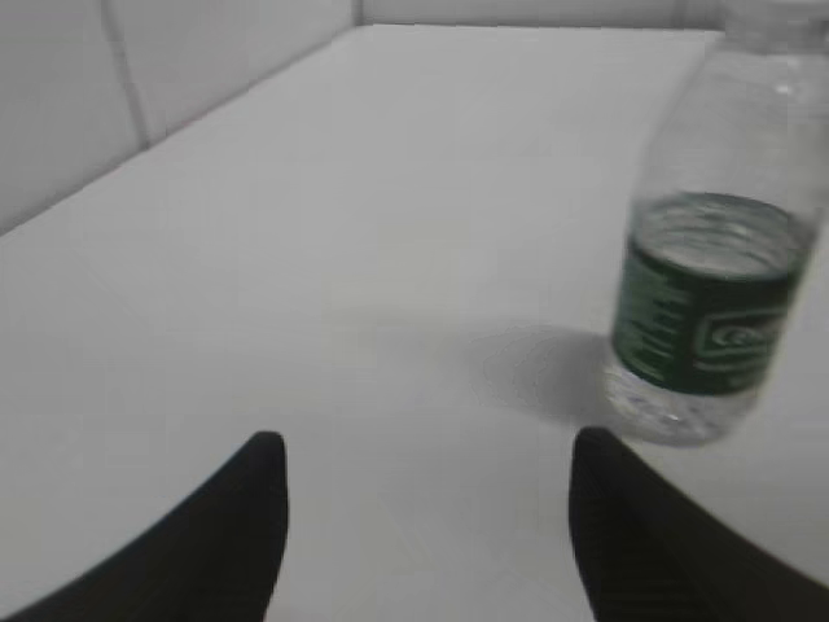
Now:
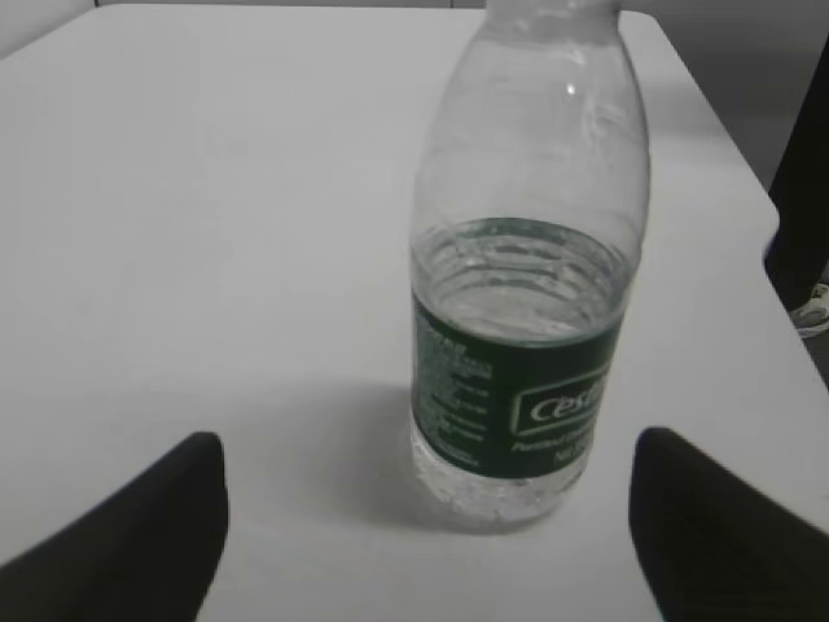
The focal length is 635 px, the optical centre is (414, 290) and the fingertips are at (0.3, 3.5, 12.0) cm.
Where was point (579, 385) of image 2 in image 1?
[760, 319]
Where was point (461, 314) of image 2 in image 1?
[669, 255]
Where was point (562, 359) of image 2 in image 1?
[750, 293]
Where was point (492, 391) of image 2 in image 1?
[685, 315]
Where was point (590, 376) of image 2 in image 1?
[770, 313]
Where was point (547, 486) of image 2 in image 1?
[718, 408]
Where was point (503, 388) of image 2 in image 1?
[695, 312]
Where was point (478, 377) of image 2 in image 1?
[675, 303]
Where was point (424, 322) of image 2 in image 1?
[635, 261]
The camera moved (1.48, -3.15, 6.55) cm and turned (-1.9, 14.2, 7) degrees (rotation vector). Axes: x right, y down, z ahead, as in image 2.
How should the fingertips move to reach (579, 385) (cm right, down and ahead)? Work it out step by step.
Same point in image 1: (760, 319)
Lens distortion: small
With the camera's turn undone = (760, 319) rotated by (1.9, -14.2, -7) degrees = (577, 267)
Shift in y = 267 − 385 = -118 px
Pixels from centre = 267 − 290 = -23 px
Depth = (focal length × move down − pixels from centre × move ahead) ÷ shift = (635 × (-3.15) − (-23) × 6.55) ÷ (-118) = (-2000.25 − (-150.65)) ÷ (-118) = -1849.6 ÷ (-118) = 15.7 cm
Right of the camera = (x − centre x) × depth ÷ focal length = (579 − 414) × 15.7 ÷ 635 = 4.1 cm
Down from the camera = (y − centre y) × depth ÷ focal length = (385 − 290) × 15.7 ÷ 635 = 2.3 cm
From the fingertips = (right, down, depth) − fingertips = (4.1, 2.3, 15.7) − (0.3, 3.5, 12.0) = (3.8, -1.2, 3.7) cm
If I closed now, would that point be between the fingertips? no
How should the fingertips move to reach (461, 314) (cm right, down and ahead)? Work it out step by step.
Same point in image 1: (669, 255)
Lens distortion: small
With the camera's turn undone = (669, 255) rotated by (1.9, -14.2, -7) degrees = (494, 217)
Shift in y = 217 − 314 = -97 px
Pixels from centre = 217 − 290 = -73 px
Depth = (focal length × move down − pixels from centre × move ahead) ÷ shift = (635 × (-3.15) − (-73) × 6.55) ÷ (-97) = (-2000.25 − (-478.15)) ÷ (-97) = -1522.1 ÷ (-97) = 15.7 cm
Right of the camera = (x − centre x) × depth ÷ focal length = (461 − 414) × 15.7 ÷ 635 = 1.2 cm
Down from the camera = (y − centre y) × depth ÷ focal length = (314 − 290) × 15.7 ÷ 635 = 0.6 cm
From the fingertips = (right, down, depth) − fingertips = (1.2, 0.6, 15.7) − (0.3, 3.5, 12.0) = (0.9, -2.9, 3.7) cm
If I closed now, would that point be between the fingertips? no
